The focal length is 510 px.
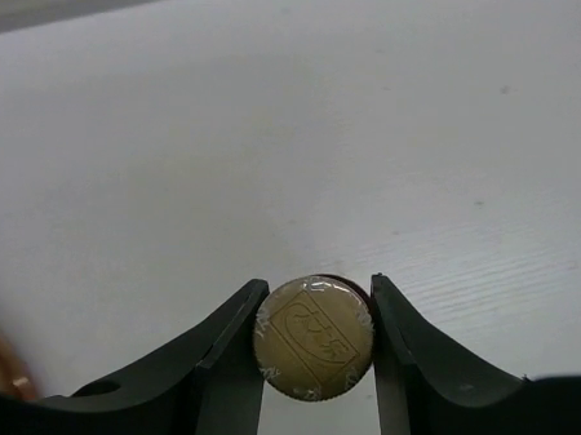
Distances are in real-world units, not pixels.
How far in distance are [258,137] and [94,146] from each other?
11.7 centimetres

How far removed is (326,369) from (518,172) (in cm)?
27.2

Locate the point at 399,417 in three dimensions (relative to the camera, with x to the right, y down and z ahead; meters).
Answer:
(0.018, 0.033, 0.083)

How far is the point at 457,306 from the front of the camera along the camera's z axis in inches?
12.31

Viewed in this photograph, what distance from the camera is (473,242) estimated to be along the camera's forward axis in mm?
323

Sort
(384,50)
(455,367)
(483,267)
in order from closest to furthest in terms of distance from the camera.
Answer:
(455,367) → (483,267) → (384,50)

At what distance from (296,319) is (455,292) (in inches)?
8.94

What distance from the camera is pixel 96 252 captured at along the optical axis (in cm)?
35.2

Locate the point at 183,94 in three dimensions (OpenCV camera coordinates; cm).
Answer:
(-7.6, -8.9, 37.7)

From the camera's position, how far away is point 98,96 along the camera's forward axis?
38.5cm

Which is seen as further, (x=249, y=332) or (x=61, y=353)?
(x=61, y=353)

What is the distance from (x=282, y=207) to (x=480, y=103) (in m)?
0.158

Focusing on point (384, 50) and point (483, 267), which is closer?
point (483, 267)

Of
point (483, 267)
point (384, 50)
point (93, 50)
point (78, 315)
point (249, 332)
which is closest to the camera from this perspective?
point (249, 332)

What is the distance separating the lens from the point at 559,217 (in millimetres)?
320

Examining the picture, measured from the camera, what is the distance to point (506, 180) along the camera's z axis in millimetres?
331

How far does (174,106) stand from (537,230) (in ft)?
0.873

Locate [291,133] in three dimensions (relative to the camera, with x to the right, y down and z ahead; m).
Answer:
(0.001, -0.059, 0.359)

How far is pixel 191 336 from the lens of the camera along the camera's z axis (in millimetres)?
102

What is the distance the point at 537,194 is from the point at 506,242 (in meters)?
0.040

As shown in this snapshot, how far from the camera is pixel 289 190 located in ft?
1.140

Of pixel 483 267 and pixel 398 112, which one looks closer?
pixel 483 267

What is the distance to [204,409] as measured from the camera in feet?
0.259
